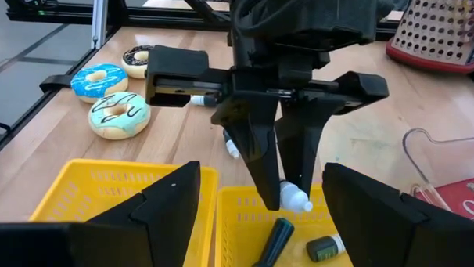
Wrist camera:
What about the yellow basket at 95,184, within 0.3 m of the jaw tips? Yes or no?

Yes.

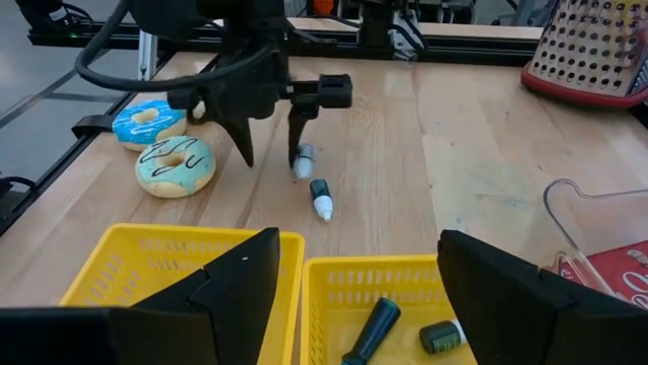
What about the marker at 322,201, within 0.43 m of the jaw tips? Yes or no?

Yes.

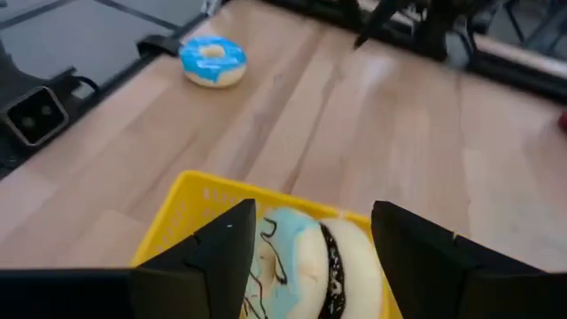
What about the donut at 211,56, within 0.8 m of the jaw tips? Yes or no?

Yes.

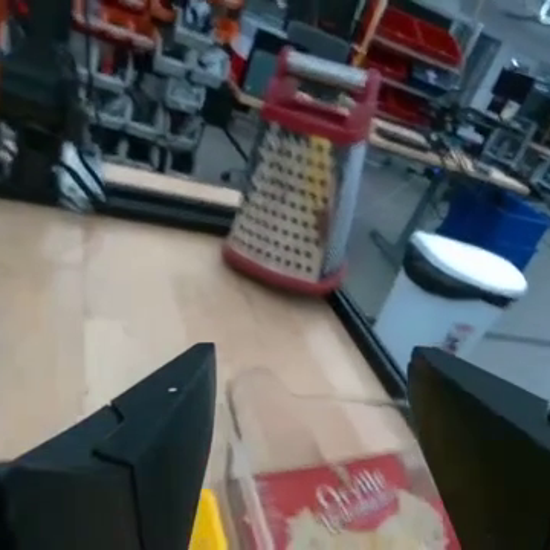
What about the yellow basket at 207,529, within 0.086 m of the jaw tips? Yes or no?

No.

